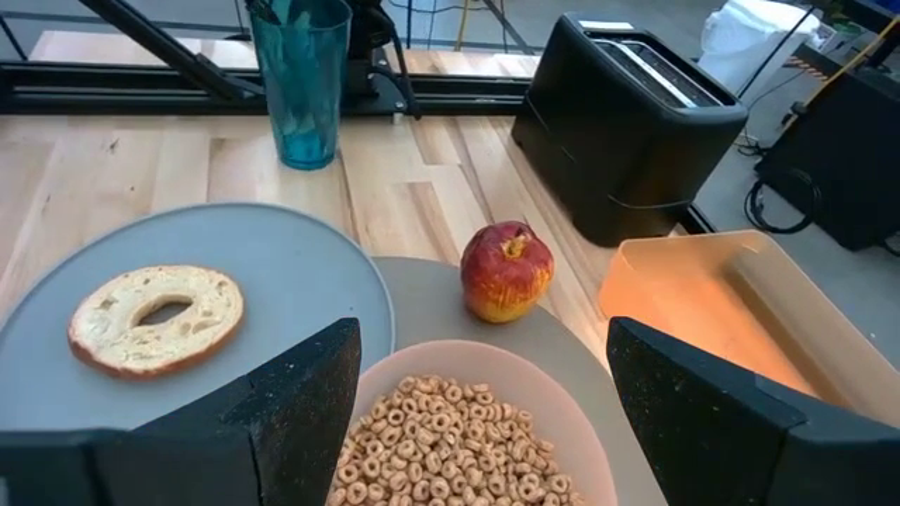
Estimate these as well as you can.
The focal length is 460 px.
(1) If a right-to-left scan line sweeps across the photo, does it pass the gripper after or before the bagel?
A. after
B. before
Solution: B. before
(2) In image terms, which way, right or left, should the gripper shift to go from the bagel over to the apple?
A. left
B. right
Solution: B. right
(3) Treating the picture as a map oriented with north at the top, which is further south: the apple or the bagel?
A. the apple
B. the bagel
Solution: B. the bagel
